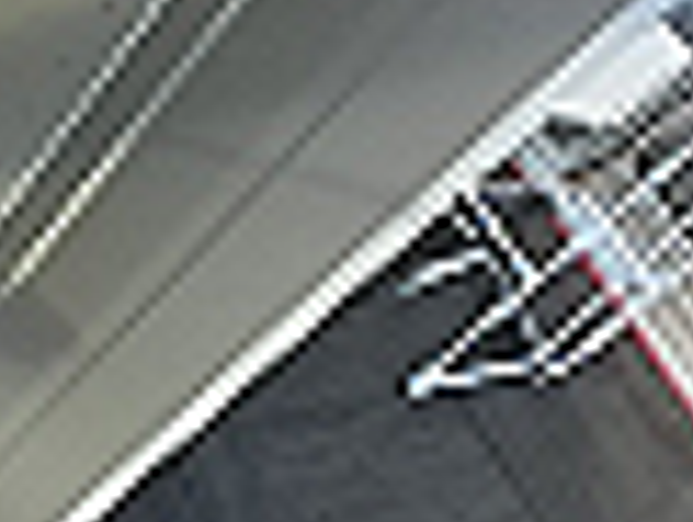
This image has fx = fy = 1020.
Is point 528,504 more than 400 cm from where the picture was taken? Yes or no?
no
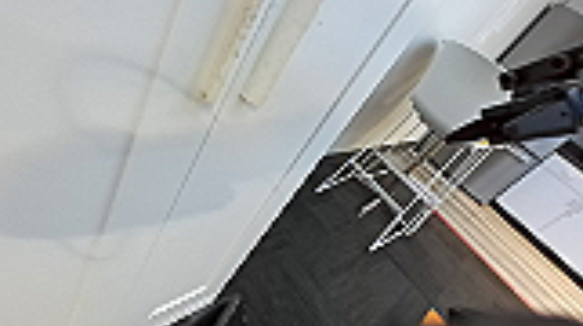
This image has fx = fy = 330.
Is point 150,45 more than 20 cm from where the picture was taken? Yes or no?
yes
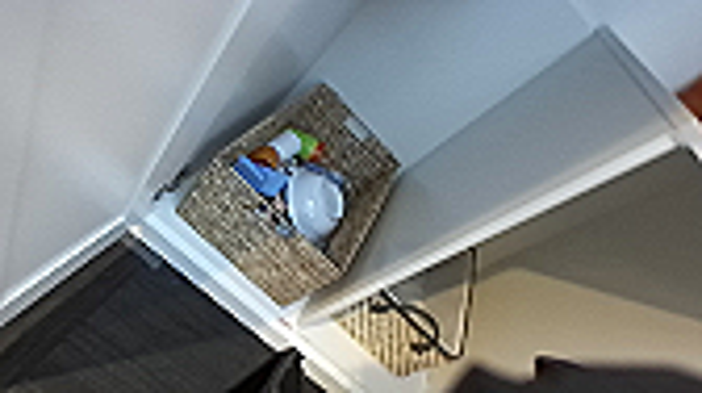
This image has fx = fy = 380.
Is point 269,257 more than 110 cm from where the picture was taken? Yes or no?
no
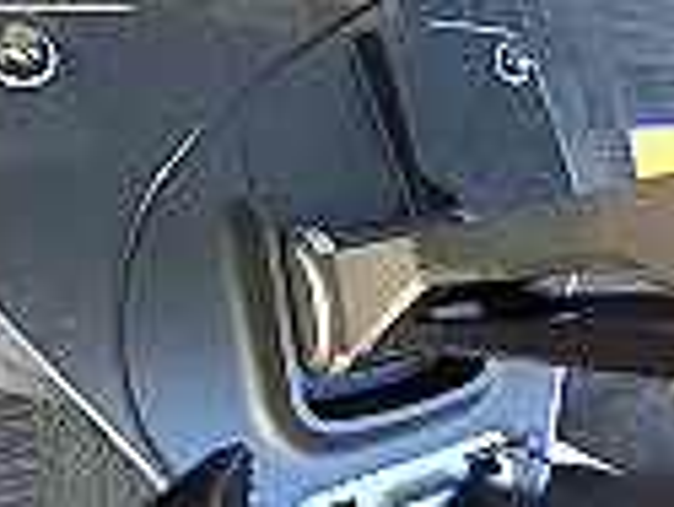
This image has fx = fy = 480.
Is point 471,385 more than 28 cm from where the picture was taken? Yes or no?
yes
